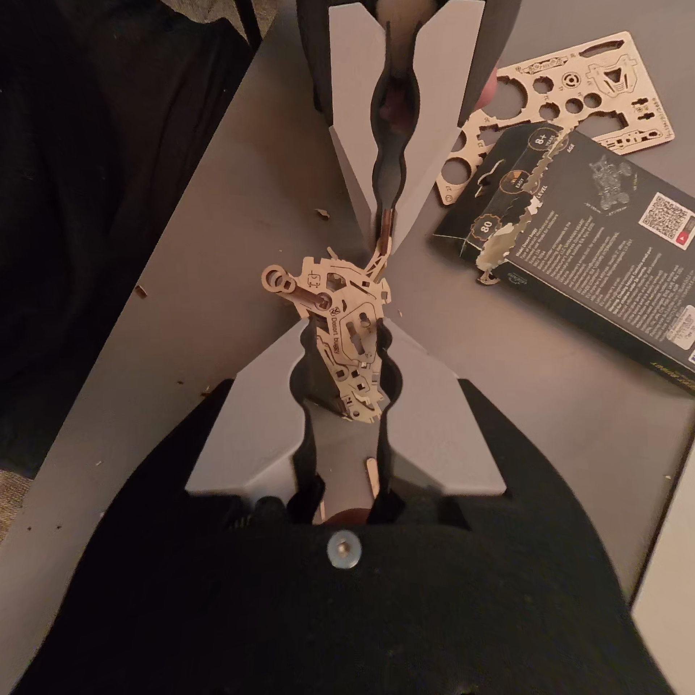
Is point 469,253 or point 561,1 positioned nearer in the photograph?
point 469,253

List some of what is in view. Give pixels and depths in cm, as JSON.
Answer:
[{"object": "model", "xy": [340, 331], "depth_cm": 15.4}, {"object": "punched-out sheet", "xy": [564, 97], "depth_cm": 21.1}]

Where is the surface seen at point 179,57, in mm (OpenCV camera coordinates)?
(-133, -230, 231)

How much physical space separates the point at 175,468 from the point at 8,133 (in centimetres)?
22.2

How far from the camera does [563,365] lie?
196mm

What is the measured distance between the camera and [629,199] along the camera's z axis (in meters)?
0.176

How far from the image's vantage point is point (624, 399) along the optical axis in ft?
0.628

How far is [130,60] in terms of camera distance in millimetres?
224

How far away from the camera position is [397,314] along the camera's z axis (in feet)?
0.675

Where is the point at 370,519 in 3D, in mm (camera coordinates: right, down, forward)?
(15, 113, 192)

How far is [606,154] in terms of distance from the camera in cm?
17.9

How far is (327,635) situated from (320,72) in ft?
0.616

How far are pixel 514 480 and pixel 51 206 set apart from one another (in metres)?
0.269

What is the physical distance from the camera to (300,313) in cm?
15.4

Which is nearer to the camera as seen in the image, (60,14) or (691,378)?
(691,378)

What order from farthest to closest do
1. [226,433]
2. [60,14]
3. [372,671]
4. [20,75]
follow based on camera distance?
[60,14], [20,75], [226,433], [372,671]

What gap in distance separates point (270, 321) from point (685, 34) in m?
0.368

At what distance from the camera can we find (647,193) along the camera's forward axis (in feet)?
0.580
